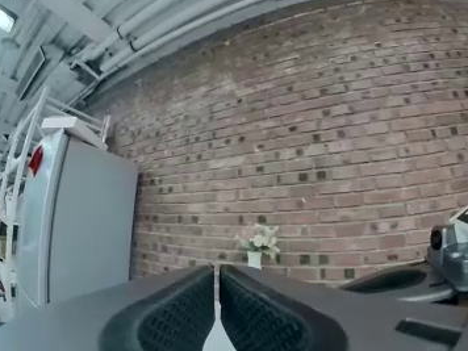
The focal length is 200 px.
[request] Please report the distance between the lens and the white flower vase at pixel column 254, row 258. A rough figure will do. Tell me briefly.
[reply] It's about 771mm away.
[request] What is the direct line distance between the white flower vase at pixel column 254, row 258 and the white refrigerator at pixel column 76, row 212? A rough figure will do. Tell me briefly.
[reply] I'd say 885mm.
